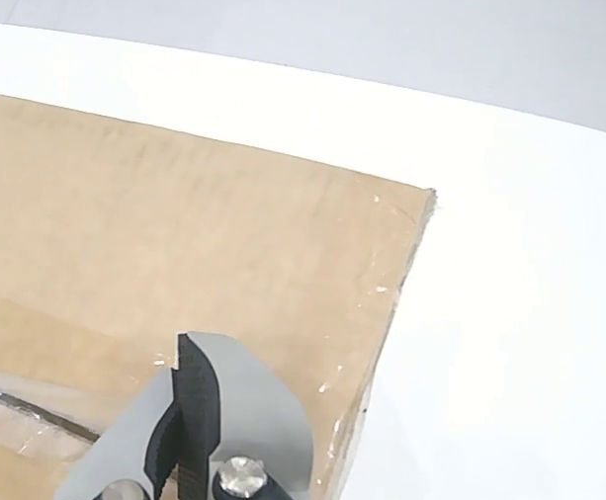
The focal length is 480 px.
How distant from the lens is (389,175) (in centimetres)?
37.1

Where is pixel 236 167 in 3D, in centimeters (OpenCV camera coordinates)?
(-2.5, -3.0, 18.6)

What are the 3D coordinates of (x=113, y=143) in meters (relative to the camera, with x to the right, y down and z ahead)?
(-0.076, -0.043, 0.191)

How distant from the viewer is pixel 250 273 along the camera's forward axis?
0.160m

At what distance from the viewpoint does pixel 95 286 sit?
15.6 cm

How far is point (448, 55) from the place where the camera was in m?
1.217

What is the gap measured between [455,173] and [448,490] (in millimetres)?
213

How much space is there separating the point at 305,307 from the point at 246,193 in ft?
0.169

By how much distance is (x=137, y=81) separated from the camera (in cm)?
42.2

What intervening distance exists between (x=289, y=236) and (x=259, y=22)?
48.53 inches

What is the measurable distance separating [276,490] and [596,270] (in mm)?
327

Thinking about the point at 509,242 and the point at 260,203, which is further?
the point at 509,242

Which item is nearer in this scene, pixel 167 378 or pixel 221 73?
pixel 167 378

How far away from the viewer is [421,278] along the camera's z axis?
34.0cm

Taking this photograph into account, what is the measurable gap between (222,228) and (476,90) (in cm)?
113.0

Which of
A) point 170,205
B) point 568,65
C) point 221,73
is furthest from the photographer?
point 568,65

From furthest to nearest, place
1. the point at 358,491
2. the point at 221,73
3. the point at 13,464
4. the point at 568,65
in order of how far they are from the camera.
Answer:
the point at 568,65 → the point at 221,73 → the point at 358,491 → the point at 13,464

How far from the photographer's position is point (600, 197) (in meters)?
0.361

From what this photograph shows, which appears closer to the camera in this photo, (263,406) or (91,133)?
(263,406)

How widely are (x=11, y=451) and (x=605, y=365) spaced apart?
0.333m

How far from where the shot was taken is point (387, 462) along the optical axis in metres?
0.292

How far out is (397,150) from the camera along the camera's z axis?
0.379 metres

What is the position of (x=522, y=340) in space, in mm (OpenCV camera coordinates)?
(137, 59, 324)
